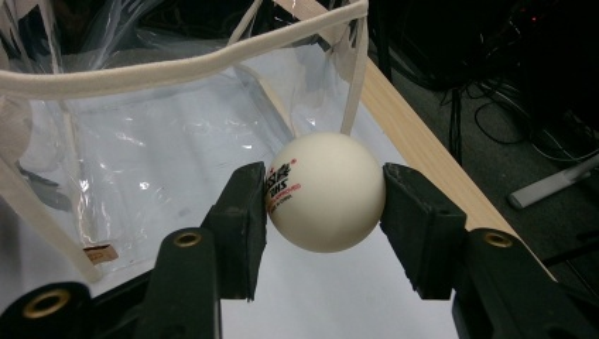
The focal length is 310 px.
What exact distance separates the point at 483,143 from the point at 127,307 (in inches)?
62.78

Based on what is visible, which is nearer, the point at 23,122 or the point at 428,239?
the point at 428,239

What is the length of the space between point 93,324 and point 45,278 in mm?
276

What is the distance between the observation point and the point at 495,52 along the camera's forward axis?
1.621 meters

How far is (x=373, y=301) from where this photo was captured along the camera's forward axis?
299 mm

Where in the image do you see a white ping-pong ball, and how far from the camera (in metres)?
[325,191], 0.080 metres

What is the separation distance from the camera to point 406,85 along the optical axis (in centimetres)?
152.1

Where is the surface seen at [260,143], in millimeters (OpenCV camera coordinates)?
(-47, -32, 382)

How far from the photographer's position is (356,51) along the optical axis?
0.753 ft

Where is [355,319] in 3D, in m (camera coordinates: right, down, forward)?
(0.053, 0.141, 0.286)

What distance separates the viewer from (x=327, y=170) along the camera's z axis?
0.082m

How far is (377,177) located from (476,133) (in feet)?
5.131

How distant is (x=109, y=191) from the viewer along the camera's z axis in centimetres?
31.4

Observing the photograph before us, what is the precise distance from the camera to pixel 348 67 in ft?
0.814

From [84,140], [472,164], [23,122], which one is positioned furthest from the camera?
[472,164]

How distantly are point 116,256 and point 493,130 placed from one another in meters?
1.629

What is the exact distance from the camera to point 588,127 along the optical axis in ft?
4.977

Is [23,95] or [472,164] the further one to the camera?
[472,164]
